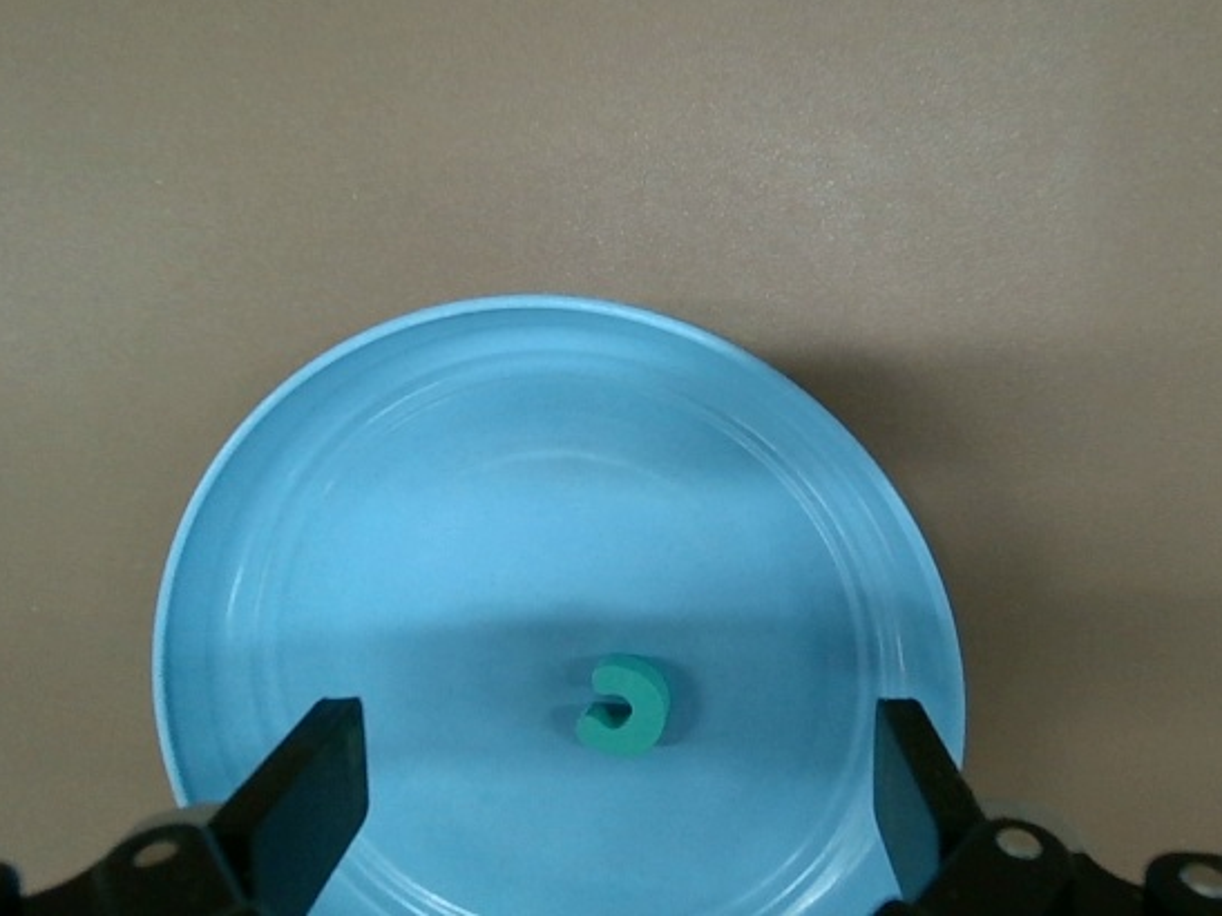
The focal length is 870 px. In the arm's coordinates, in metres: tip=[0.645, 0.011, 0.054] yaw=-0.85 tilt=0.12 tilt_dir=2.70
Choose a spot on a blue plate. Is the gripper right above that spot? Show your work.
Blue plate: pixel (503, 492)
Where the gripper would land: (662, 600)
Gap right in the picture ≈ -0.041 m
Gap up in the picture ≈ 0.028 m
Picture right, in the arm's axes = (cos(yaw), sin(yaw)) = (cos(-0.85), sin(-0.85)) = (0.660, -0.751)
Picture up, in the arm's axes = (-sin(yaw), cos(yaw)) = (0.751, 0.660)
Move = gap right · picture right + gap up · picture up = -0.041 · (0.660, -0.751) + 0.028 · (0.751, 0.660) = (-0.006, 0.049) m
Goal = tip + move = (0.645, 0.011) + (-0.006, 0.049) = (0.639, 0.060) m
Length of the move = √((-0.006)² + 0.049²) = 0.049 m
Lined up (within 0.02 m)? 0.049 ≥ 0.02, so no
